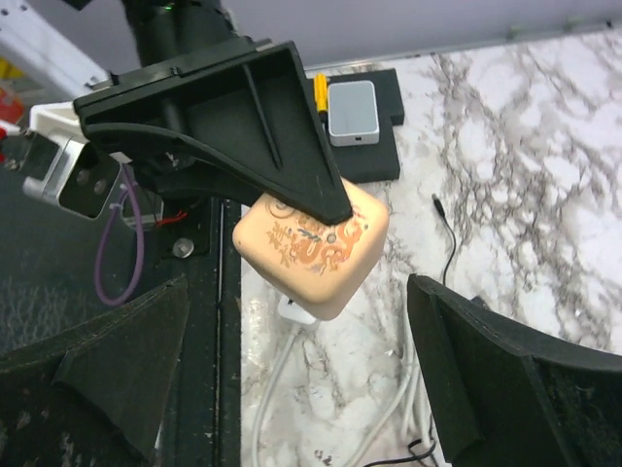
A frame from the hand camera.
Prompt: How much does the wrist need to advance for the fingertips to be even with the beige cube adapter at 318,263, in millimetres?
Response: About 16 millimetres

